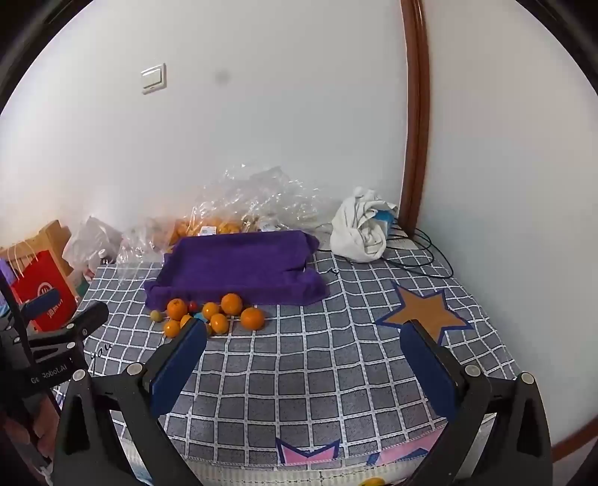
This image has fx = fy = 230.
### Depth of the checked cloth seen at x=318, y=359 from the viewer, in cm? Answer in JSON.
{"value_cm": 32.2}

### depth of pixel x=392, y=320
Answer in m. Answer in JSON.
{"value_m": 0.376}

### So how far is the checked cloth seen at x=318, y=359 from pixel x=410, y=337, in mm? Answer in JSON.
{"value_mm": 257}

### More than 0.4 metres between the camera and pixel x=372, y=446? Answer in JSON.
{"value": false}

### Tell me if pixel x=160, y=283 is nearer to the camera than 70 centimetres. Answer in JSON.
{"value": true}

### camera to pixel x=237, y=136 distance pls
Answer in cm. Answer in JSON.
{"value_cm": 59.0}

